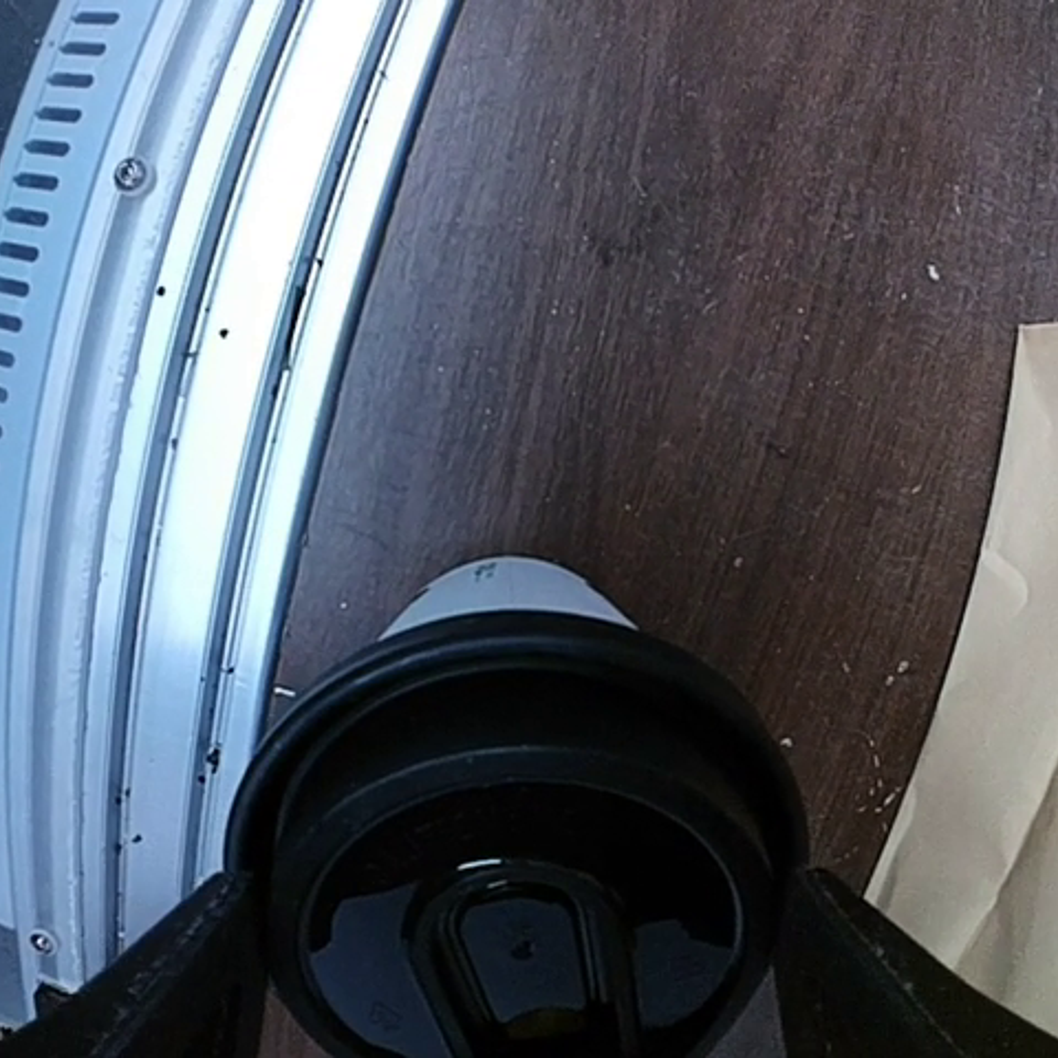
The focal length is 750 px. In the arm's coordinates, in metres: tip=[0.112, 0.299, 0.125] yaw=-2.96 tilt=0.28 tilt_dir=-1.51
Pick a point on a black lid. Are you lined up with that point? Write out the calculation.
Black lid: at (510, 772)
Spot straight below the gripper: (521, 923)
Error right in the image ~ -0.002 m
Error up in the image ~ 0.028 m
Image right, in the arm's axes = (cos(yaw), sin(yaw)) = (cos(-2.96), sin(-2.96)) = (-0.984, -0.181)
Image up, in the arm's axes = (-sin(yaw), cos(yaw)) = (0.181, -0.984)
Move = error right * image right + error up * image up = -0.002 * (-0.984, -0.181) + 0.028 * (0.181, -0.984) = (0.007, -0.027) m
New position = tip + move = (0.112, 0.299) + (0.007, -0.027) = (0.119, 0.272) m
Distance to move = sqrt(0.007**2 + (-0.027)**2) = 0.028 m
Lined up (within 0.02 m)? 0.028 >= 0.02, so no
